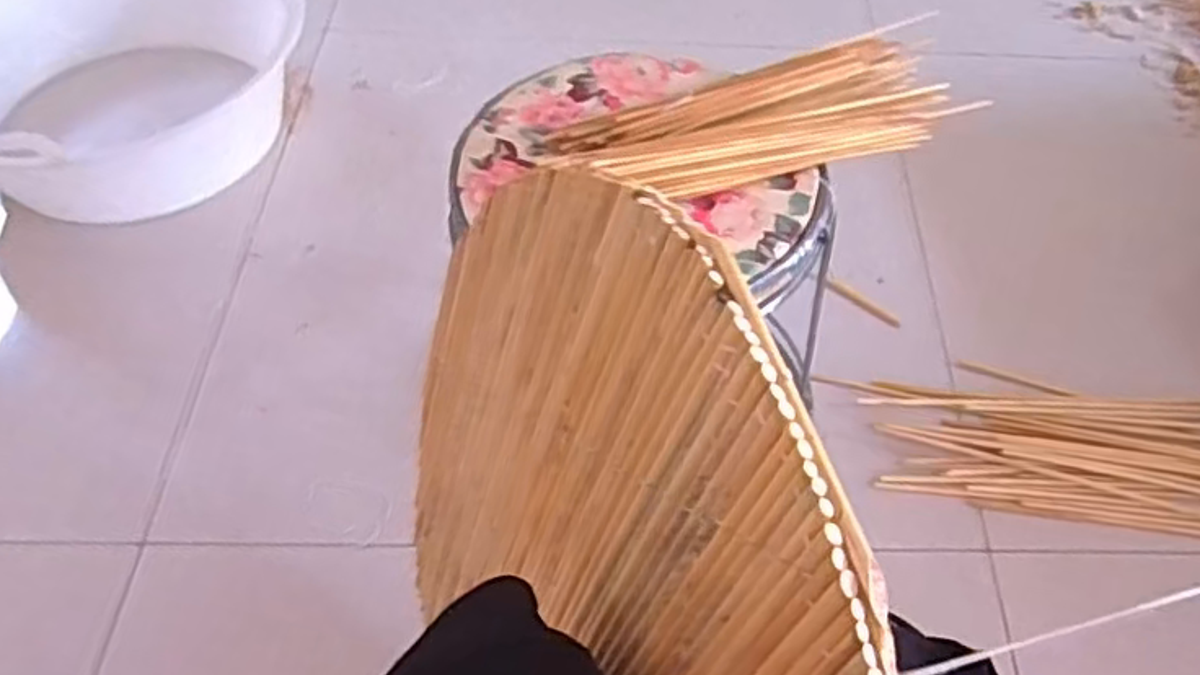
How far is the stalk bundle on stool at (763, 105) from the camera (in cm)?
73.5
